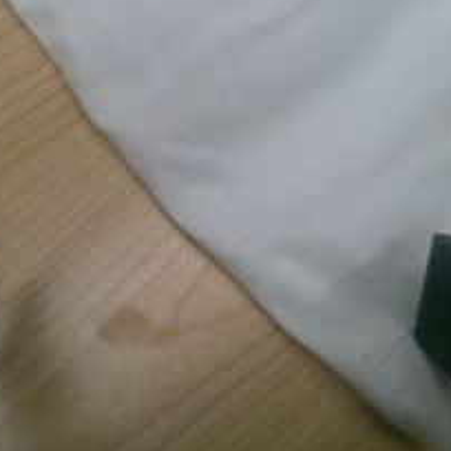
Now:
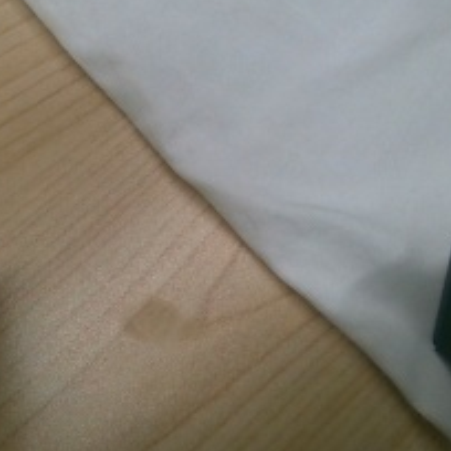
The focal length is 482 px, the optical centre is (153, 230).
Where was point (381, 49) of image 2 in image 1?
[370, 53]
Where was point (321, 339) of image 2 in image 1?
[284, 350]
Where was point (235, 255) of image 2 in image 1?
[206, 266]
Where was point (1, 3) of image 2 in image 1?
out of view
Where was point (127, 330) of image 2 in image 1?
[101, 336]
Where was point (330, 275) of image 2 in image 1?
[298, 287]
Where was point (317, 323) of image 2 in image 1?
[280, 336]
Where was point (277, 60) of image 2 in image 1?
[261, 66]
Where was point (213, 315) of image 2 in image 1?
[182, 323]
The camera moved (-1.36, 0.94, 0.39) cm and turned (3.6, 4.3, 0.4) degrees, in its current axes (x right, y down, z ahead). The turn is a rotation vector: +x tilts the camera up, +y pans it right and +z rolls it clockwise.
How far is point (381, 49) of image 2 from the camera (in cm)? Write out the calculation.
Match in image 1: (370, 53)
Lens distortion: small
Without the rotation = (370, 53) rotated by (-3.6, -4.3, -0.4) degrees = (323, 90)
Disparity in x = 323 - 381 = -58 px
Pixels from centre = 323 - 153 = 170 px
Depth = (focal length · move right - pixels from centre · move ahead) / disparity = (482 · (-1.36) - 170 · 0.39) / (-58) = (-655.52 - 66.3) / (-58) = -721.82 / (-58) = 12.4 cm
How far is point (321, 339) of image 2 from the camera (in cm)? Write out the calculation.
Match in image 1: (284, 350)
Lens distortion: small
Without the rotation = (284, 350) rotated by (-3.6, -4.3, -0.4) degrees = (249, 380)
Disparity in x = 249 - 321 = -72 px
Pixels from centre = 249 - 153 = 96 px
Depth = (focal length · move right - pixels from centre · move ahead) / disparity = (482 · (-1.36) - 96 · 0.39) / (-72) = (-655.52 - 37.44) / (-72) = -692.96 / (-72) = 9.6 cm
